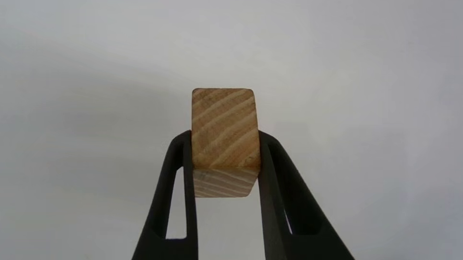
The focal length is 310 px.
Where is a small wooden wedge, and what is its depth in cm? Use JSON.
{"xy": [225, 138], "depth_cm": 11.9}
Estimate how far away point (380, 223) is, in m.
0.293
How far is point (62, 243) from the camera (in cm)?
25.0
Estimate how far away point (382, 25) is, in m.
0.240
